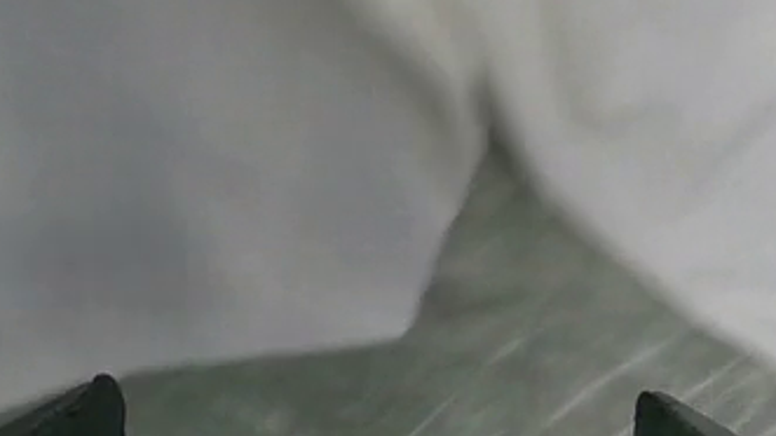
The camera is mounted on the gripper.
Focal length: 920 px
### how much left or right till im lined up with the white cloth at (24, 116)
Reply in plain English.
64 mm left to line up with the white cloth at (24, 116).

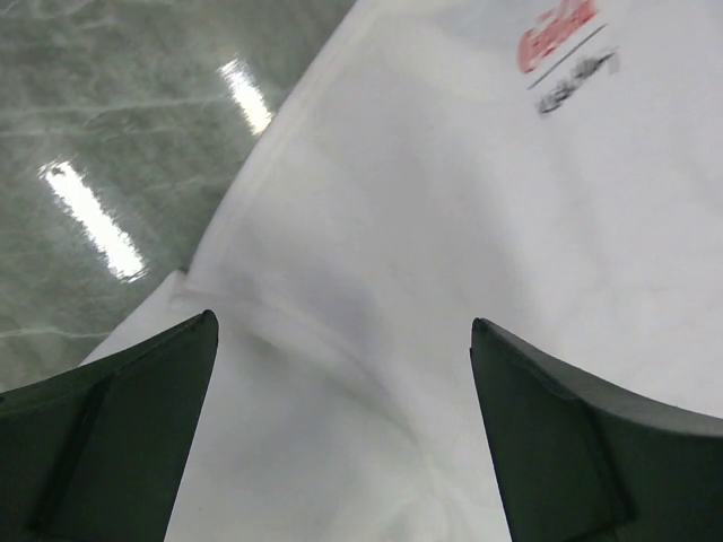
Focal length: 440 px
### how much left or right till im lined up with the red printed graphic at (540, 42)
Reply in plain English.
107 mm right to line up with the red printed graphic at (540, 42).

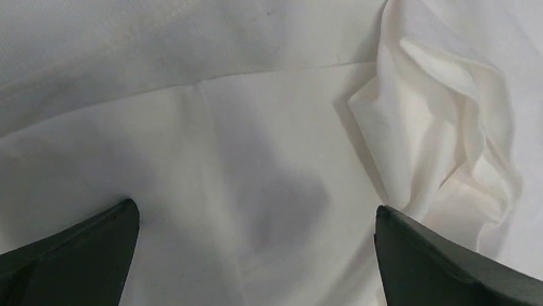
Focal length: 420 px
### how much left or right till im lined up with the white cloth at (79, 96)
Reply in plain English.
55 mm left to line up with the white cloth at (79, 96).

